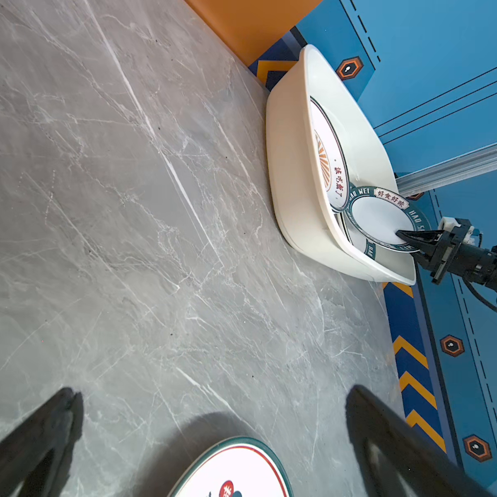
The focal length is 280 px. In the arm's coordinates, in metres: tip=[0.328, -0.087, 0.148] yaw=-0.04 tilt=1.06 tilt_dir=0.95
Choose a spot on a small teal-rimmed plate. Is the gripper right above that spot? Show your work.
Small teal-rimmed plate: at (238, 470)
Where the gripper would land: (67, 381)
Offset right in the picture ≈ 0.156 m
Offset up in the picture ≈ -0.078 m
Picture right, in the arm's axes = (cos(yaw), sin(yaw)) = (cos(-0.04), sin(-0.04)) = (0.999, -0.040)
Picture up, in the arm's axes = (-sin(yaw), cos(yaw)) = (0.040, 0.999)
Move = offset right × picture right + offset up × picture up = 0.156 × (0.999, -0.040) + (-0.078) × (0.040, 0.999) = (0.153, -0.084) m
New position = tip + move = (0.328, -0.087) + (0.153, -0.084) = (0.481, -0.171) m
Length of the move = √(0.153² + (-0.084)²) = 0.175 m
Lined up (within 0.02 m)? 0.175 ≥ 0.02, so no
